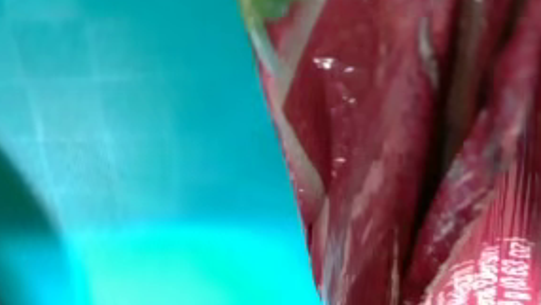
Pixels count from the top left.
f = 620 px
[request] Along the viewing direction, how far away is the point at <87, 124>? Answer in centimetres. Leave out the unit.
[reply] 13.5
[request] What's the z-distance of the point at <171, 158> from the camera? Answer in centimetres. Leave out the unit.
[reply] 14.0
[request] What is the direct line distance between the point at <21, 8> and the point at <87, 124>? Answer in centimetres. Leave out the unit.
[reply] 2.6
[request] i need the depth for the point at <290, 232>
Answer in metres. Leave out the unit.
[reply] 0.152
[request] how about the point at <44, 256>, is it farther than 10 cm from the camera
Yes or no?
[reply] yes
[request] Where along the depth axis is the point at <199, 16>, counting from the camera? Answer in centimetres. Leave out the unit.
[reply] 12.1
